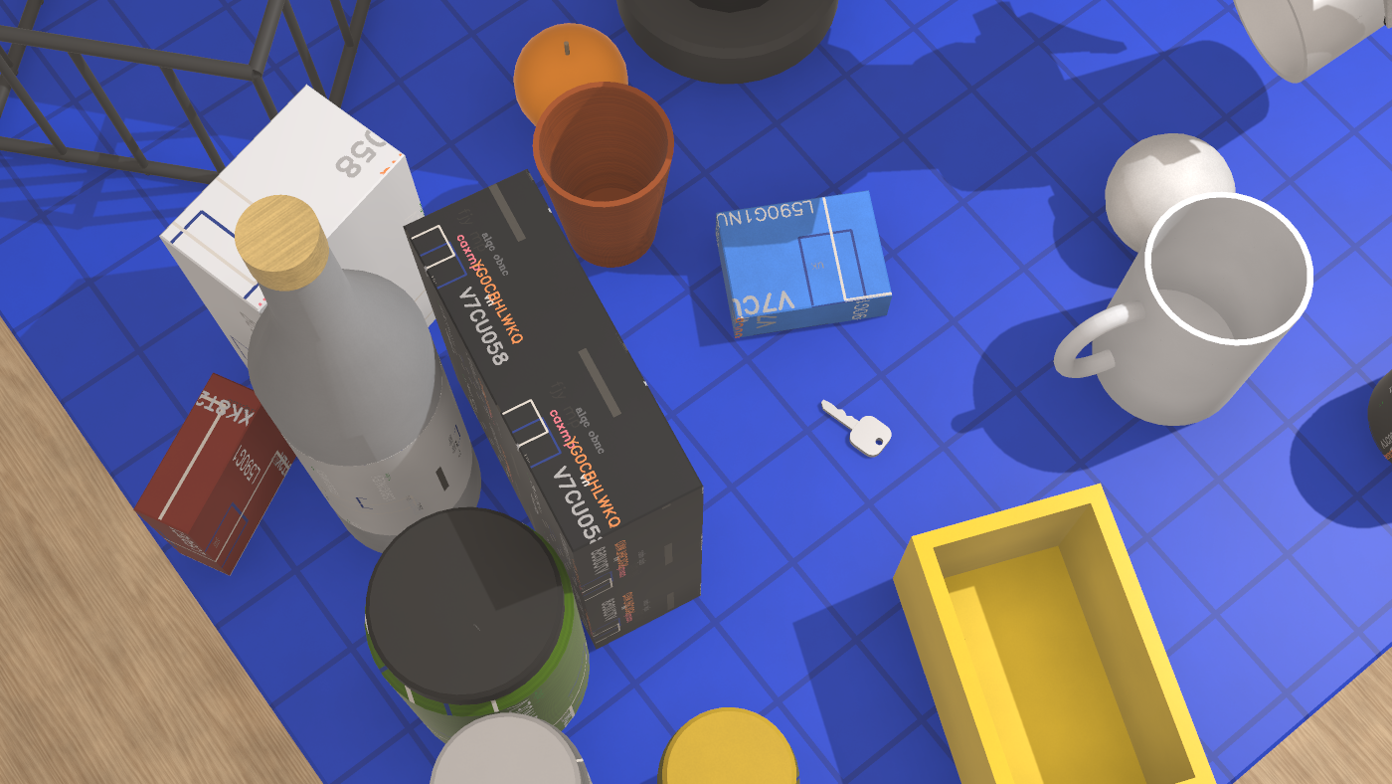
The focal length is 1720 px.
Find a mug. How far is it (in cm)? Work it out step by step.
Position in the image: (1211, 288)
Edge pixels: (1120, 405), (1275, 210)
Apparent size = √((1275 - 1120)² + (405 - 210)²) = 249 px
True size ≈ 13.1 cm
Distance from the camera = focal length · true size / apparent size = 1720 · 13.1 / 249 = 90.5 cm
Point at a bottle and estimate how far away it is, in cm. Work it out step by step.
Position in the image: (352, 379)
Edge pixels: (262, 404), (426, 324)
Apparent size = √((426 - 262)² + (404 - 324)²) = 182 px
True size ≈ 7.4 cm
Distance from the camera = focal length · true size / apparent size = 1720 · 7.4 / 182 = 69.9 cm
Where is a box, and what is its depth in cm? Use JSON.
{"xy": [217, 476], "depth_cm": 80.9}
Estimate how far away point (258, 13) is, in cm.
98.9
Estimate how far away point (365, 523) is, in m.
0.826
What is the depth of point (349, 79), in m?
0.974
